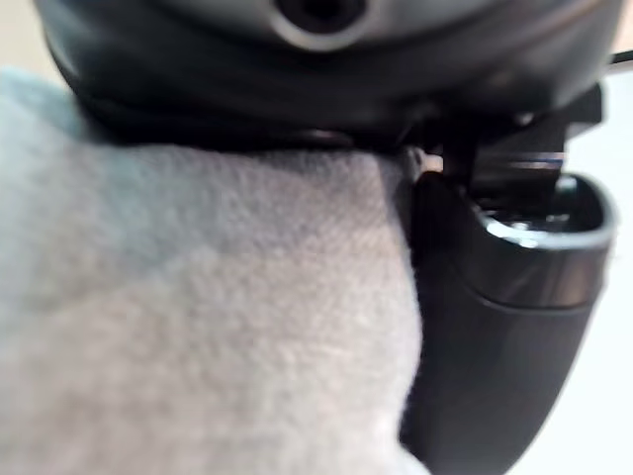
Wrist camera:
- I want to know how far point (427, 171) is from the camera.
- 6.0 cm.
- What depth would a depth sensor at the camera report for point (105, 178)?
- 4.6 cm.
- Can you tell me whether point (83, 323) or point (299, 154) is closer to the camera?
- Point (83, 323).
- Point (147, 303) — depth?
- 4.4 cm.
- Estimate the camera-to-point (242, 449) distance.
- 4.4 cm.
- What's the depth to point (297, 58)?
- 3.8 cm.
